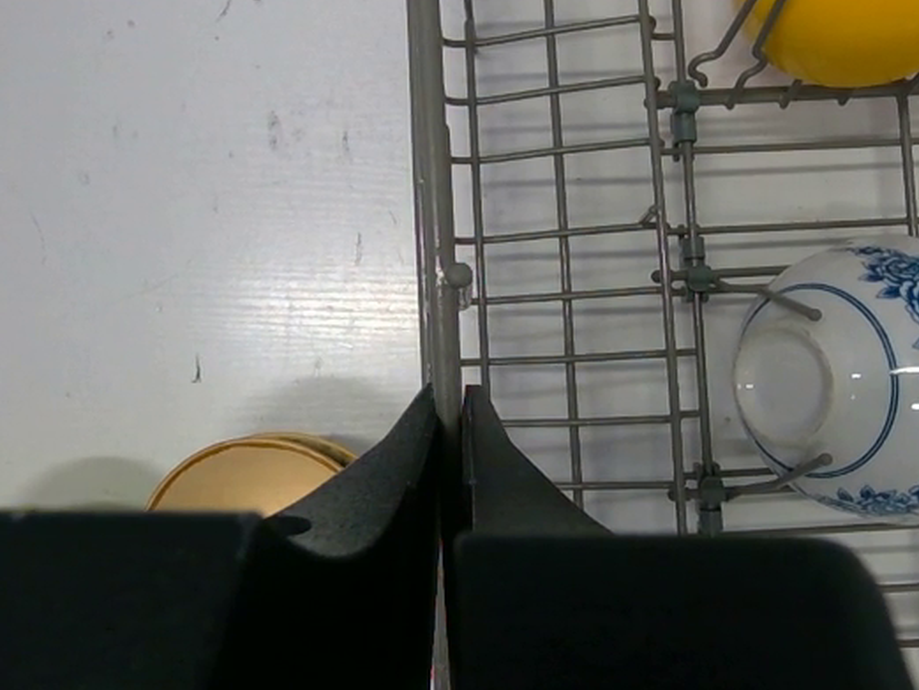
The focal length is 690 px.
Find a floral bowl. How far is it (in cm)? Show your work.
Location: (907, 383)
Opposite edges: (883, 237), (883, 519)
Size in the image = 519 − 237 = 282 px
True size ≈ 10.4 cm
Depth = focal length × true size / size in the image = 690 × 10.4 / 282 = 25.4 cm
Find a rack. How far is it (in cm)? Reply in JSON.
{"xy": [590, 83], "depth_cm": 34.5}
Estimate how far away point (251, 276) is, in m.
0.362
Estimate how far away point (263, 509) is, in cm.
28.4
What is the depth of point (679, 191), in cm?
34.7
